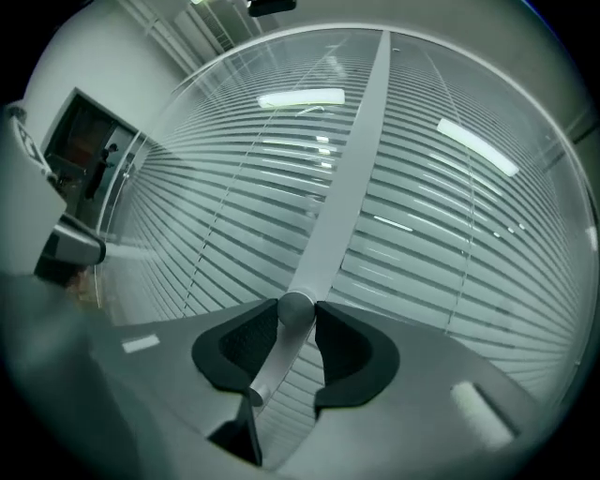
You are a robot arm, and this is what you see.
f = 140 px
Looking at the spot at pixel (321, 166) and the round blind knob at (296, 308), the one further back is the spot at pixel (321, 166).
The Euclidean distance from the spot at pixel (368, 119) to the round blind knob at (296, 308) measures 21 cm.
Relative to the camera, the spot at pixel (207, 119) sits at a depth of 30 cm.
In camera coordinates, the spot at pixel (368, 119) has a depth of 13 cm.
Between the spot at pixel (208, 300) and the spot at pixel (333, 364), the greater distance from the camera belongs to the spot at pixel (208, 300).
The spot at pixel (194, 138) appears at a camera distance of 29 cm.
The distance from the camera to the spot at pixel (194, 178) comes out to 24 cm.
